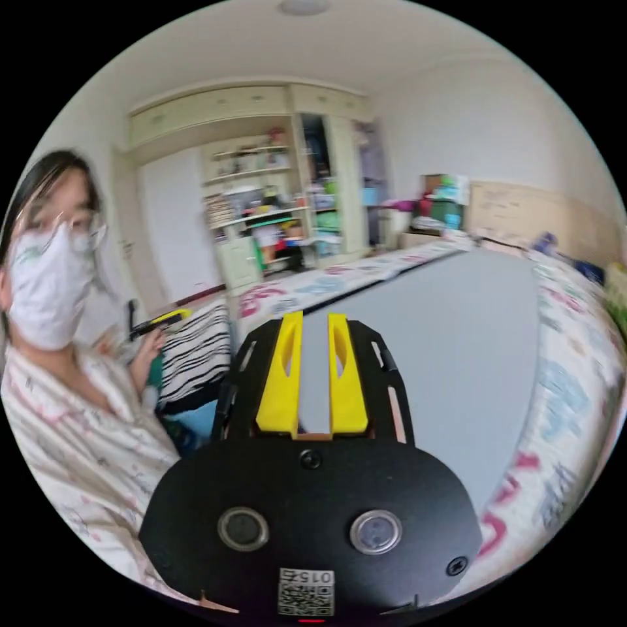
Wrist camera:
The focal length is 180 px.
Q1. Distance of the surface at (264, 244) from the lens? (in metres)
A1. 3.23m

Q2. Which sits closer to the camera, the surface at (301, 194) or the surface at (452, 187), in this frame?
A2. the surface at (452, 187)

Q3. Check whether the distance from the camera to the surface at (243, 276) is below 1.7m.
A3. no

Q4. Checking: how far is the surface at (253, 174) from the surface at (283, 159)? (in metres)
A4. 0.70m

